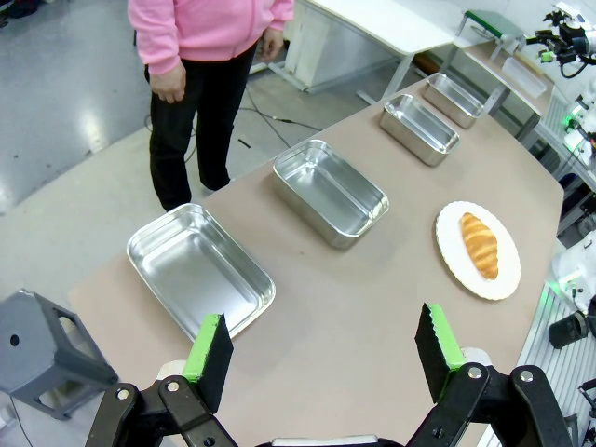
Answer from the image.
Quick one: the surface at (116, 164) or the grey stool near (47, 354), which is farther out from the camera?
surface at (116, 164)
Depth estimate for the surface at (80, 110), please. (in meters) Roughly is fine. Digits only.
1.73
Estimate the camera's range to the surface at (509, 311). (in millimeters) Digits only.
562
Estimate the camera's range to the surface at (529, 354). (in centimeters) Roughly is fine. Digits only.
68
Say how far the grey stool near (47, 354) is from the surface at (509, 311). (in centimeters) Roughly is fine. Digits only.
109
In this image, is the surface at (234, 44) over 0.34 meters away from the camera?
Yes
